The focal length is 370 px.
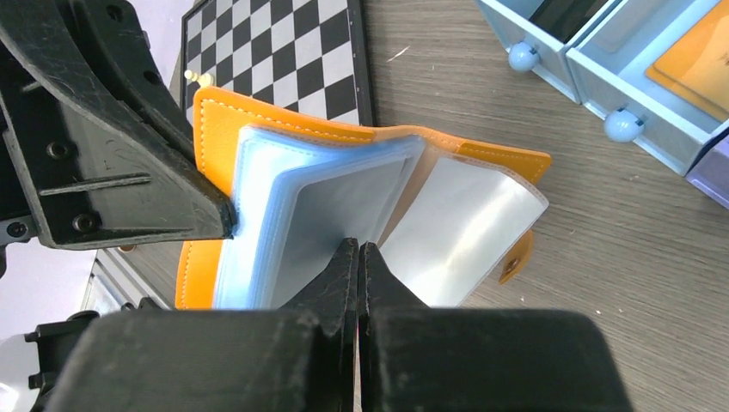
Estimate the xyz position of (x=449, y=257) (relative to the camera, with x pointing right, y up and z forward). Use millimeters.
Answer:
(34, -21, 153)

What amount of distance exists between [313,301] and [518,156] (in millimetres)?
117

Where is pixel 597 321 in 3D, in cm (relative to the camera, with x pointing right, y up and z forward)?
(14.4, -7.1, 22.9)

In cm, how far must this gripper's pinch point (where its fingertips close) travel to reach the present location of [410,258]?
2.4

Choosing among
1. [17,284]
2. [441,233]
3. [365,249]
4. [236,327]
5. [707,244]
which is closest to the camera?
[236,327]

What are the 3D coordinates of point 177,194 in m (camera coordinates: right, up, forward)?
(-0.065, 0.004, 0.128)

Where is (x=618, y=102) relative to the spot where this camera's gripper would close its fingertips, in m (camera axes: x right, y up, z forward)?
(0.136, 0.072, 0.044)

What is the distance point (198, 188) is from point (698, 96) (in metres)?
0.266

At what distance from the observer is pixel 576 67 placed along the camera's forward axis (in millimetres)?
192

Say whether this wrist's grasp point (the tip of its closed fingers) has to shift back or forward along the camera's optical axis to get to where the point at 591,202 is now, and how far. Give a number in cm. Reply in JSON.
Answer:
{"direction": "forward", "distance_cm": 9.0}

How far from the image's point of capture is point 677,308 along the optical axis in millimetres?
208

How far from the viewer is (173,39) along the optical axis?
1.937 feet

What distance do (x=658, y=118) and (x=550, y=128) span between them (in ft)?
0.311

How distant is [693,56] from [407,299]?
9.63 inches

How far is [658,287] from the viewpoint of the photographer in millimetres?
214

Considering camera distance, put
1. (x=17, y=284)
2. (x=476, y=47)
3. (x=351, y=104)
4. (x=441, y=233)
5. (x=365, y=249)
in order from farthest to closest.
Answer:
(x=17, y=284) → (x=351, y=104) → (x=476, y=47) → (x=441, y=233) → (x=365, y=249)

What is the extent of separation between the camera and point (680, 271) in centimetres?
20.9

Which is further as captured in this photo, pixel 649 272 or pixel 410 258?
pixel 649 272

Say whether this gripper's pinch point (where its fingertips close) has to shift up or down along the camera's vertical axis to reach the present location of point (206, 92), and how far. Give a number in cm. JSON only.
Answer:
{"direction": "up", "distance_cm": 5.1}

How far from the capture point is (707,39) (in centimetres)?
21.0

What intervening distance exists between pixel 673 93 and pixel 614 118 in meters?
0.053

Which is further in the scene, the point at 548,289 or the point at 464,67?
the point at 464,67

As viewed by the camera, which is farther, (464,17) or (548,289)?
(464,17)

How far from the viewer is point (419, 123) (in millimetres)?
320

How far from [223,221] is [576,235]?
21.9cm

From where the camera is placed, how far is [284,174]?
0.113 meters

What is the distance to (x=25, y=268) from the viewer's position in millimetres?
597
